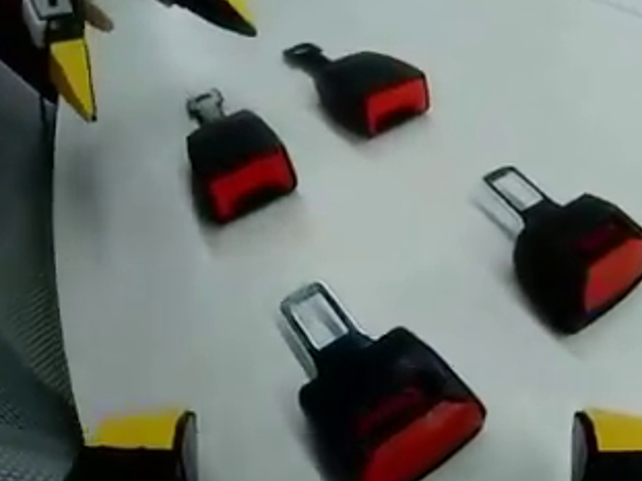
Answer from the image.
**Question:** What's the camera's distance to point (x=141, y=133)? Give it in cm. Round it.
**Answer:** 33 centimetres

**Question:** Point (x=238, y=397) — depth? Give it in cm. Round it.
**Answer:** 17 centimetres

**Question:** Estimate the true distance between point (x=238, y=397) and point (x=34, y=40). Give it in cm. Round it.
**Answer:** 23 centimetres

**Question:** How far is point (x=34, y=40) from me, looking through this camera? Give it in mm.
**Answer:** 198 millimetres

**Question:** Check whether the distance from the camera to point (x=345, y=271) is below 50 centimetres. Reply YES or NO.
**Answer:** YES

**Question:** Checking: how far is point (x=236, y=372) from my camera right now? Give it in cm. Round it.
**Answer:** 18 centimetres

